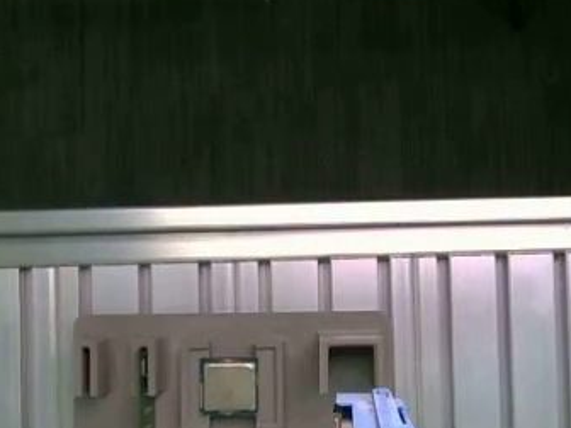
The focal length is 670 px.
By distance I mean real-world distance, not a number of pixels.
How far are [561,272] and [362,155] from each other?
85.1cm

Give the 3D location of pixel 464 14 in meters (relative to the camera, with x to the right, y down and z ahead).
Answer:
(0.346, -0.384, 1.291)

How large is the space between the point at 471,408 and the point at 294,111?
0.924 meters

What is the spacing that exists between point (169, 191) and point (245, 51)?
0.301m

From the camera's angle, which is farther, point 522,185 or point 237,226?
point 522,185

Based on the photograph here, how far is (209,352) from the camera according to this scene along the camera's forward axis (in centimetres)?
42.9

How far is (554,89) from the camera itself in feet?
4.158

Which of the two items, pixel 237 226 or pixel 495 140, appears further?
pixel 495 140

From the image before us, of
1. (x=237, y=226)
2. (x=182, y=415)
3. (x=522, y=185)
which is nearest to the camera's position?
(x=182, y=415)

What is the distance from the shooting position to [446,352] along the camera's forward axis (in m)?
0.437

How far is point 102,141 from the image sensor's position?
4.293 ft

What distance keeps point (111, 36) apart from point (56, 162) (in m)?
0.259

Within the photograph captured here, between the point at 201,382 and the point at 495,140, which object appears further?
the point at 495,140

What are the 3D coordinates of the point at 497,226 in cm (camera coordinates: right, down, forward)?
(14.2, 0.8, 44.3)

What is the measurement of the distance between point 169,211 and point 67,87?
37.76 inches

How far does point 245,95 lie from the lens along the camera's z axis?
1300 millimetres

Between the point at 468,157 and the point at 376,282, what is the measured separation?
2.895 feet

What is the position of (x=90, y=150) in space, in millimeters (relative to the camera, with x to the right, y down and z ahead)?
(-363, -118, 1308)

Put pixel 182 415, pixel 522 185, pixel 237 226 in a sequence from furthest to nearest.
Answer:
pixel 522 185 → pixel 237 226 → pixel 182 415

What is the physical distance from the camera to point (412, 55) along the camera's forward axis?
4.228 ft

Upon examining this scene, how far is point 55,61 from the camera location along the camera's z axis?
1329 millimetres

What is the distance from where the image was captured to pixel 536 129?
1.262m

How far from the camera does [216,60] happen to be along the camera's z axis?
4.298ft
